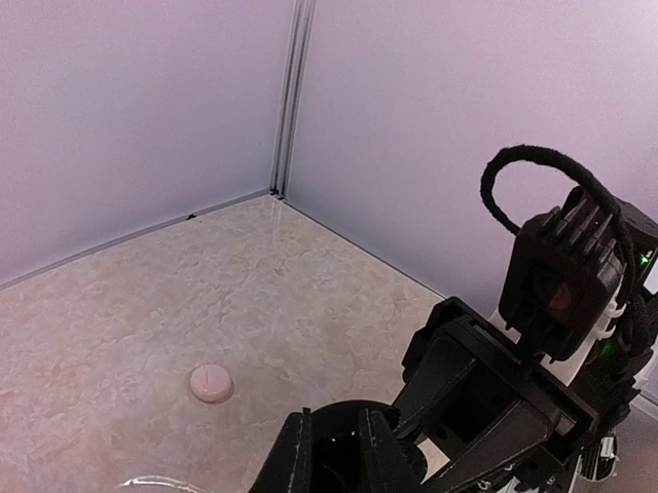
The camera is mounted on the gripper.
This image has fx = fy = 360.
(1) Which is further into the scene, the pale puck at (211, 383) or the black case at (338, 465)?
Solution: The pale puck lies farther out.
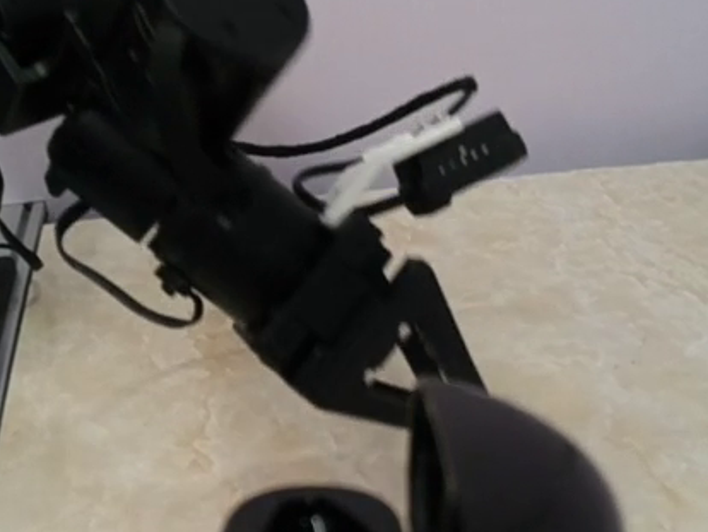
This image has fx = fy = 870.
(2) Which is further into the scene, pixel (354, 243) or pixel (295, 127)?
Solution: Pixel (295, 127) lies farther out.
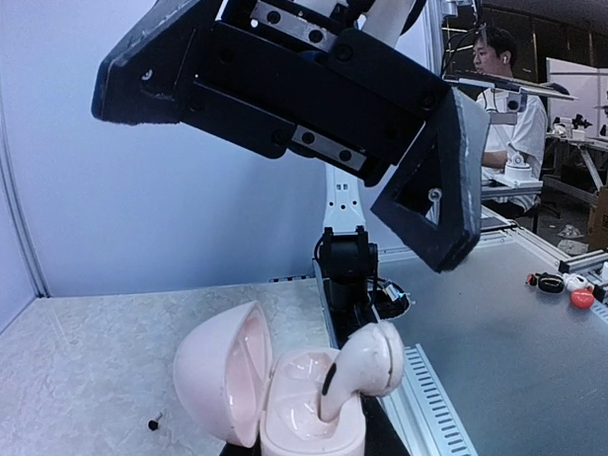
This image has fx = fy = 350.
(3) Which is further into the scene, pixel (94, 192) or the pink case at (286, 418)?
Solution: Pixel (94, 192) lies farther out.
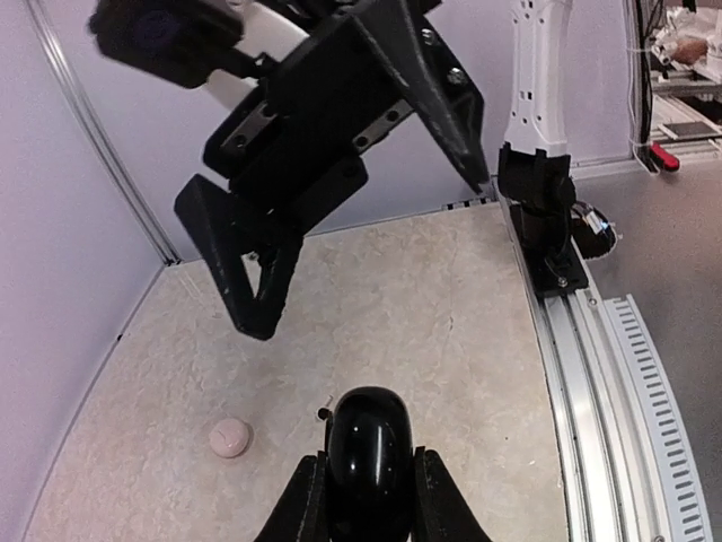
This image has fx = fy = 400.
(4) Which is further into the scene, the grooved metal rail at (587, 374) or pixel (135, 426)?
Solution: Pixel (135, 426) lies farther out.
